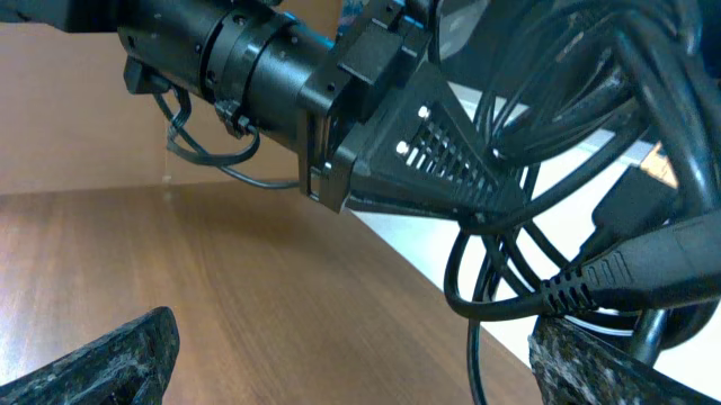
Find the real distance, not the image one, between the surface at 70,77 and the surface at 282,334. Measure in metres. Answer in JSON.
Answer:
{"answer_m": 0.668}
Please tell me the depth of the surface at 233,42 as seen from the camera. Measure in metres. Answer in JSON.
Answer:
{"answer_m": 0.155}
Estimate the real-world distance between the surface at 62,269 and the surface at 249,299. Measure in metres. Answer in JSON.
Answer:
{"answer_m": 0.307}
